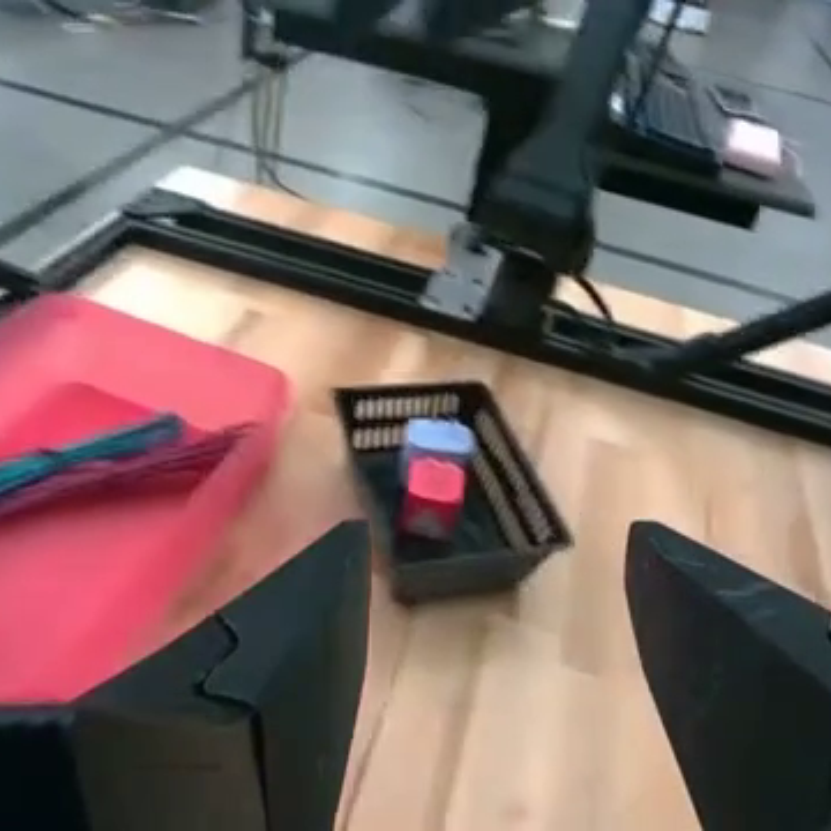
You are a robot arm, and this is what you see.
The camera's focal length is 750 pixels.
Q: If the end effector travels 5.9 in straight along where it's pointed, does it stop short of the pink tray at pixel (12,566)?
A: yes
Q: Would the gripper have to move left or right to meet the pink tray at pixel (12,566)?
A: left
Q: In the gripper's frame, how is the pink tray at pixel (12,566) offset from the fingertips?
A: 9.7 in left; 6.4 in down; 10.4 in forward
